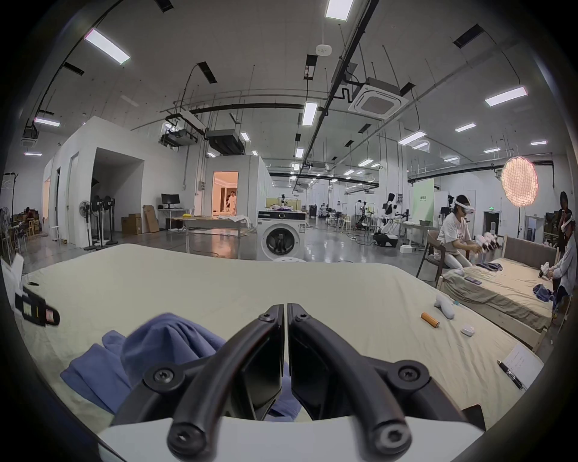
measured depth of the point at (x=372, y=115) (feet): 10.2
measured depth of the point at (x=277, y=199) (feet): 25.0
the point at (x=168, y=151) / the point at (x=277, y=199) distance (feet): 16.6
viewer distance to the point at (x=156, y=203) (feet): 15.4
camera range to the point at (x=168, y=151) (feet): 15.9
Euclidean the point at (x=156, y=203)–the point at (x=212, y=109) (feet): 11.8
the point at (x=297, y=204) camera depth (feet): 25.2
